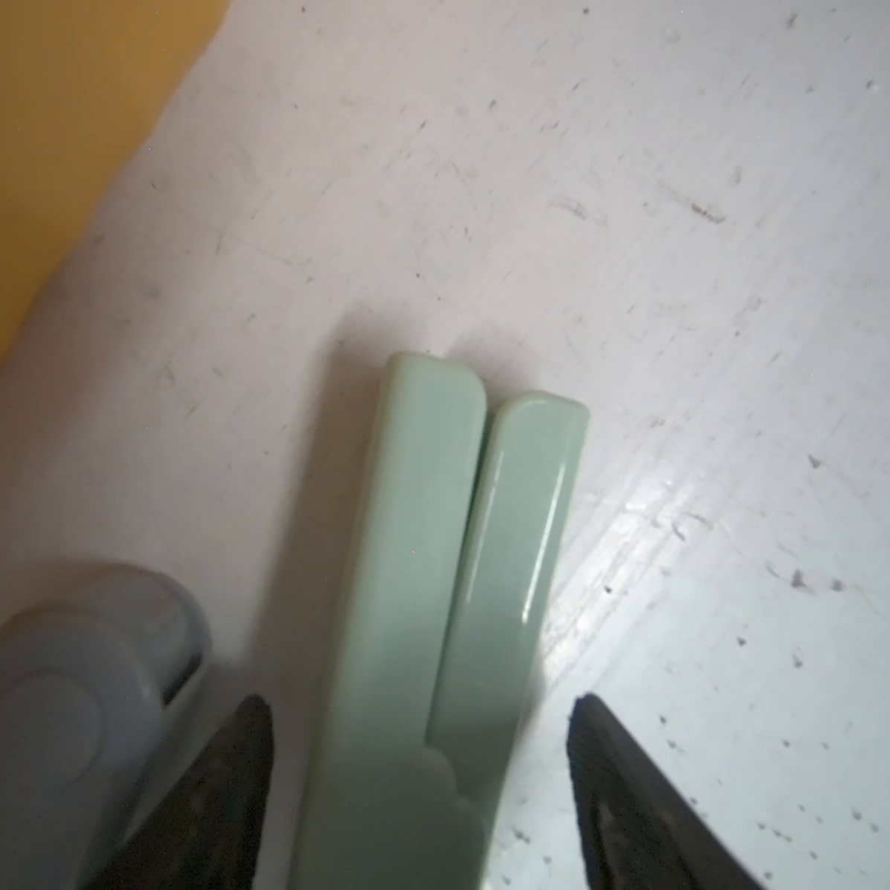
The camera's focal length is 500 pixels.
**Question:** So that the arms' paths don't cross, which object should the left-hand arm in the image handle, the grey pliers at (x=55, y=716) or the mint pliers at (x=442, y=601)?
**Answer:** The grey pliers

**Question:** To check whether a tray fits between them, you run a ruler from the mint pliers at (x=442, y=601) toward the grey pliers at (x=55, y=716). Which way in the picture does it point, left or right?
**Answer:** Left

